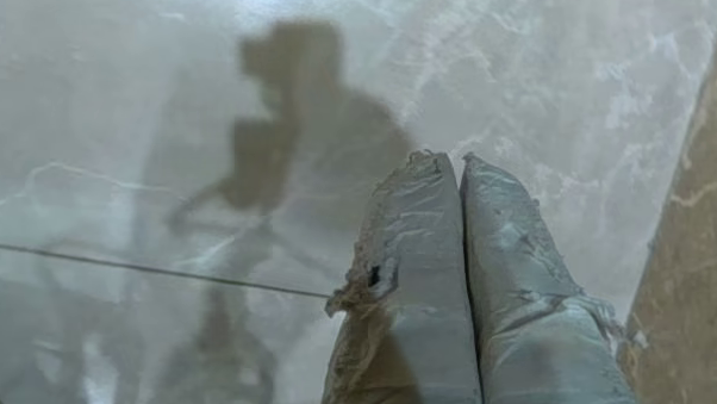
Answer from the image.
distance camera to the point at 184,171 - 64.1 cm.
camera range to the point at 230,372 - 69.5 cm.
lens-to-point at 156,304 distance - 66.9 cm.
straight-line distance the point at 251,92 to the point at 351,148 - 9.5 cm.
the point at 243,375 observed depth - 69.7 cm.
the point at 35,299 distance from the point at 230,372 - 17.8 cm.
estimated depth of the point at 35,299 - 65.5 cm.
